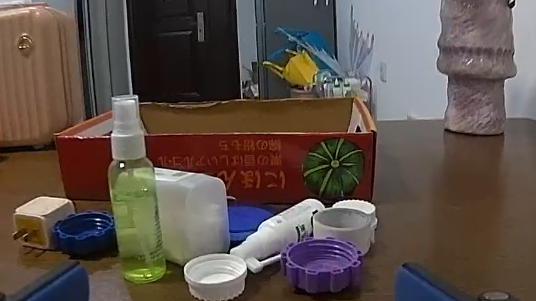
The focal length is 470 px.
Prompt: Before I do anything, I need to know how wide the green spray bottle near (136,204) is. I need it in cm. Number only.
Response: 3.2

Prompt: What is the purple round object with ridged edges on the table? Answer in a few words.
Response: A purple plastic cap

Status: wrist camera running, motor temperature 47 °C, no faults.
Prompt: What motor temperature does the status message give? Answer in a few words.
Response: 47 °C

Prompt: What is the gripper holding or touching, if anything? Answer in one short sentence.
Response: The gripper isn't holding or touching anything.

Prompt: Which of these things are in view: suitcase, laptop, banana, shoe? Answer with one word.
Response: Suitcase

